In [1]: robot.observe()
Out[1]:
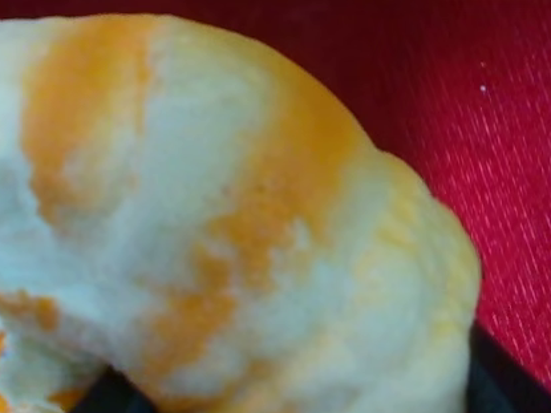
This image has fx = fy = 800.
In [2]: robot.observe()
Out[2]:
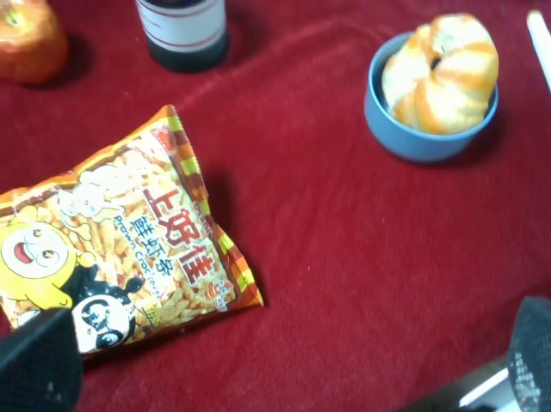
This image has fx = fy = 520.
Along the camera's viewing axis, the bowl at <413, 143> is 17.9 inches out.
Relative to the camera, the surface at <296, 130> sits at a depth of 19.7 inches.
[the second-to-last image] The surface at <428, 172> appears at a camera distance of 7.7 inches.
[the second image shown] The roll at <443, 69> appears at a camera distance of 17.1 inches.
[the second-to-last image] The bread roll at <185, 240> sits 3.5 inches from the camera.
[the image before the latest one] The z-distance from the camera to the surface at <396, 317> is 3.7 inches.
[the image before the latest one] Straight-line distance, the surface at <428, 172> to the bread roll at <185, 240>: 4.6 inches.
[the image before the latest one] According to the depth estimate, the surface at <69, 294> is 3.6 inches from the camera.
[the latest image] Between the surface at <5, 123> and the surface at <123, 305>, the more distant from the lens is the surface at <5, 123>.
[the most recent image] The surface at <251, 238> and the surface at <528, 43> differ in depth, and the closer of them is the surface at <251, 238>.
